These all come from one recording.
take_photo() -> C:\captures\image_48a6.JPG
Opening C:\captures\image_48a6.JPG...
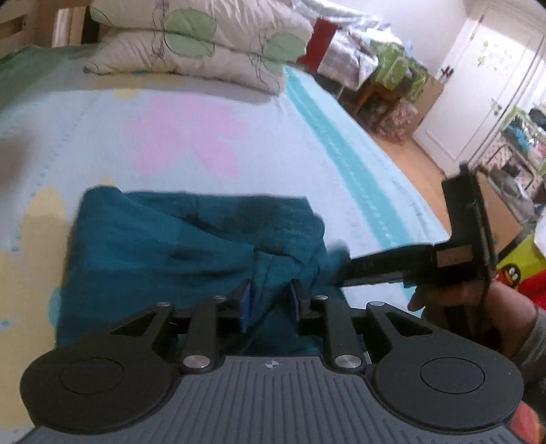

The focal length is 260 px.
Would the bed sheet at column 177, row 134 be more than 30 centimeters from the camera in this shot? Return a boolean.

true

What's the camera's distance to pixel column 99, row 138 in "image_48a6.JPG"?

34.9 centimeters

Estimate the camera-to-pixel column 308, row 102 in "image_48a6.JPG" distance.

79.1 centimeters

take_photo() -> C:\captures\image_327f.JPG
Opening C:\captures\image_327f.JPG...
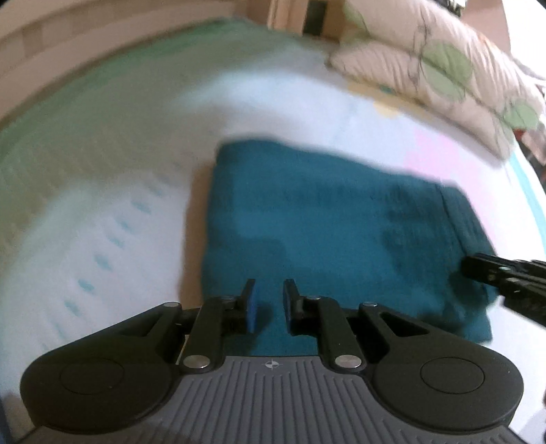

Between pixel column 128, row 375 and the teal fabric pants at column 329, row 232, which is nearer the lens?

pixel column 128, row 375

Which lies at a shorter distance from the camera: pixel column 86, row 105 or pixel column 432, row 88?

pixel column 86, row 105

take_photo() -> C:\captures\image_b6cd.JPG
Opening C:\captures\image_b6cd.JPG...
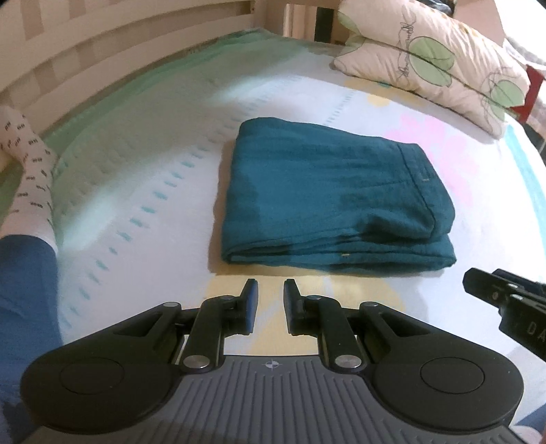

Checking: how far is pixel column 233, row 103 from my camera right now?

52.1 centimeters

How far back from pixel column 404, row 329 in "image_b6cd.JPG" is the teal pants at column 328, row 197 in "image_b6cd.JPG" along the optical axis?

24.9 centimeters

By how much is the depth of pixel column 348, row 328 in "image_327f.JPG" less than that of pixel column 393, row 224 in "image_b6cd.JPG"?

19.5 centimeters

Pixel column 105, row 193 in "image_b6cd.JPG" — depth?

35.2 centimeters

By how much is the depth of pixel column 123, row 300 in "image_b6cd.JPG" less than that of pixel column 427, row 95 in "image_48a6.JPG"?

209.9 centimeters

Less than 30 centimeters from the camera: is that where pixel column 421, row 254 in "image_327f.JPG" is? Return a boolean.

true

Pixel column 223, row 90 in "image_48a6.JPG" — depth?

62.4 centimeters

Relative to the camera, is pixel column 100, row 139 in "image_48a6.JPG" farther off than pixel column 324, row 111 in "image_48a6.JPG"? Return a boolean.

false

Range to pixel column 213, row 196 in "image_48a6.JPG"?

30.9 centimeters

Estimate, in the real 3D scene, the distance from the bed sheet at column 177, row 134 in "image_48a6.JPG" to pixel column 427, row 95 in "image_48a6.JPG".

305.1 centimeters

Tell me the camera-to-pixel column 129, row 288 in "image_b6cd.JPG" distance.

26.5 centimeters

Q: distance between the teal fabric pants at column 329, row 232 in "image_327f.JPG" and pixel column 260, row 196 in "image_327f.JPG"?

6.8 centimeters

